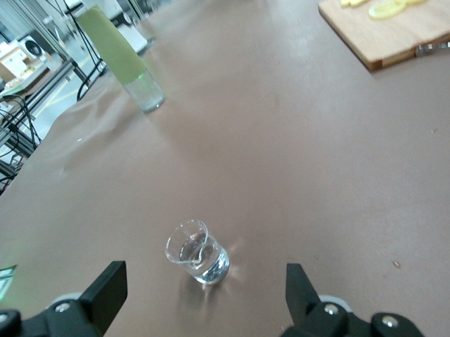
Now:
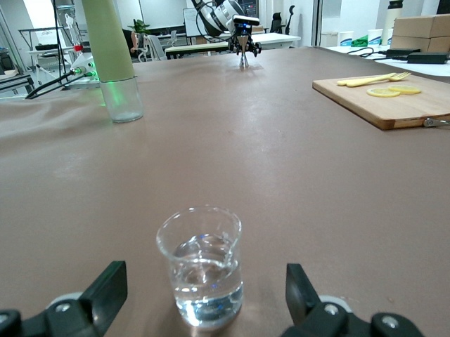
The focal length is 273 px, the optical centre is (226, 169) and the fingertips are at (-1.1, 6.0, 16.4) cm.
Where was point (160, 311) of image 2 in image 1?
[185, 277]
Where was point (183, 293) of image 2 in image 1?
[192, 269]
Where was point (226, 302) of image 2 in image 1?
[216, 268]
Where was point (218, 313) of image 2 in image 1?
[212, 276]
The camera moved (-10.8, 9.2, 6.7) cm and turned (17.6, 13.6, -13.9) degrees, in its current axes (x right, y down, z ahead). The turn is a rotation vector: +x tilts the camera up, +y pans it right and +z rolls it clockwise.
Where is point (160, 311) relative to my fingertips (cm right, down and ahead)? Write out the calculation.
In image 1: (185, 277)
Lens distortion: small
Without the rotation = (185, 277) rotated by (-17.6, -13.6, 13.9) degrees = (53, 380)
Parallax in x = 53 - 160 = -107 px
Pixels from centre = 53 - 226 = -173 px
Depth = (focal length × move right - pixels from centre × move ahead) / parallax = (273 × (-10.8) - (-173) × 6.7) / (-107) = (-2948.4 - (-1159.1)) / (-107) = -1789.3 / (-107) = 16.7 cm
Right of the camera = (x - centre x) × depth / focal length = (160 - 226) × 16.7 / 273 = -4.0 cm
Down from the camera = (y - centre y) × depth / focal length = (311 - 169) × 16.7 / 273 = 8.7 cm
Offset = (right, down, depth) - fingertips = (-4.0, 8.7, 16.7) - (-1.1, 6.0, 16.4) = (-2.9, 2.7, 0.3) cm
Between the fingers? no
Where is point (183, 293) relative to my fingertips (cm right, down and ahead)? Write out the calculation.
In image 1: (192, 269)
Lens distortion: small
Without the rotation = (192, 269) rotated by (-17.6, -13.6, 13.9) degrees = (67, 369)
Parallax in x = 67 - 183 = -116 px
Pixels from centre = 67 - 226 = -159 px
Depth = (focal length × move right - pixels from centre × move ahead) / parallax = (273 × (-10.8) - (-159) × 6.7) / (-116) = (-2948.4 - (-1065.3)) / (-116) = -1883.1 / (-116) = 16.2 cm
Right of the camera = (x - centre x) × depth / focal length = (183 - 226) × 16.2 / 273 = -2.6 cm
Down from the camera = (y - centre y) × depth / focal length = (293 - 169) × 16.2 / 273 = 7.4 cm
Offset = (right, down, depth) - fingertips = (-2.6, 7.4, 16.2) - (-1.1, 6.0, 16.4) = (-1.5, 1.4, -0.2) cm
Between the fingers? maybe
